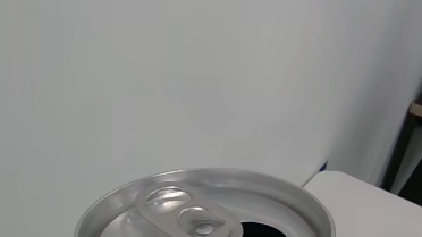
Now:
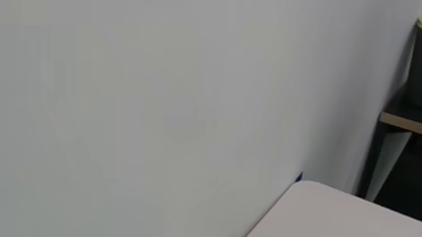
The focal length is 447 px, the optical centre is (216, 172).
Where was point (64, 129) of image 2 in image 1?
[73, 102]
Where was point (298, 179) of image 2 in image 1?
[323, 169]
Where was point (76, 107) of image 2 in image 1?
[88, 77]
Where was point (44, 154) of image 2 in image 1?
[52, 128]
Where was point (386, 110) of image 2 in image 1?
[417, 101]
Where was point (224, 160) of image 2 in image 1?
[245, 144]
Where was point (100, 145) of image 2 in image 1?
[113, 121]
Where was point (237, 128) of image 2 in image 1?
[261, 111]
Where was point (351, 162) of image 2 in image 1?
[377, 154]
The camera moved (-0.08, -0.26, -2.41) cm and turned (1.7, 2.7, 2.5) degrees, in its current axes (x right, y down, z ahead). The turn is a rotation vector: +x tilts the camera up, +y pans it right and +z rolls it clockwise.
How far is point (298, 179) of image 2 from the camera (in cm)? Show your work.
In image 1: (323, 169)
Lens distortion: small
With the camera's turn undone = (323, 169) rotated by (-1.7, -2.7, -2.5) degrees = (301, 178)
Disparity in x = 301 - 298 = 3 px, too small to triangulate
Depth by eye ≈ 78.3 cm
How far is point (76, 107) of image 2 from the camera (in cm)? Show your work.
In image 1: (88, 77)
Lens distortion: small
With the camera's turn undone = (88, 77) rotated by (-1.7, -2.7, -2.5) degrees = (62, 96)
Disparity in x = 62 - 76 = -14 px
Pixels from centre = 62 - 216 = -154 px
Depth = (focal length × move right - pixels from centre × move ahead) / disparity = (447 × (-0.08) - (-154) × (-2.41)) / (-14) = (-35.76 - 371.14) / (-14) = -406.9 / (-14) = 29.1 cm
